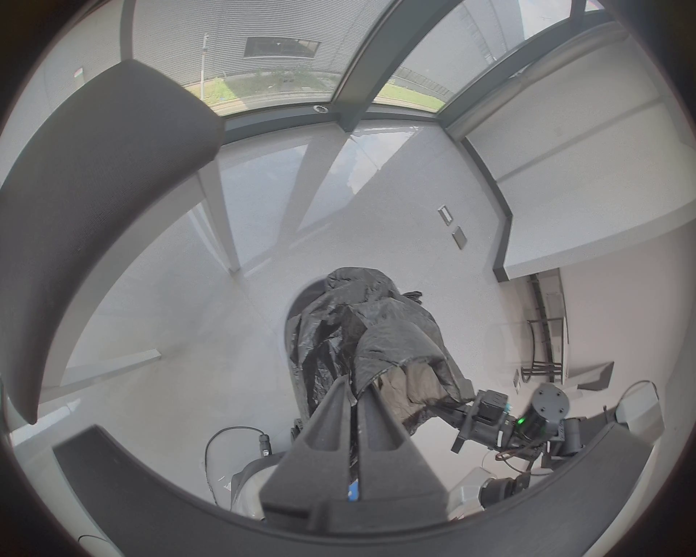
**Question:** I'm trying to tell which is farther from the camera, the spot at (x=307, y=180) or the spot at (x=394, y=139).
1: the spot at (x=394, y=139)
2: the spot at (x=307, y=180)
**Answer:** 1

**Question:** How much distance separates the camera from the spot at (x=473, y=304)?
1: 172.7 cm
2: 101.5 cm
**Answer:** 2

**Question:** In three-dimensional space, how far apart are the spot at (x=394, y=139) and the spot at (x=414, y=242)?
1: 37.0 cm
2: 76.1 cm
3: 156.6 cm
**Answer:** 2

**Question:** Range to the spot at (x=414, y=242)?
1: 53.0 cm
2: 140.4 cm
3: 86.3 cm
**Answer:** 3

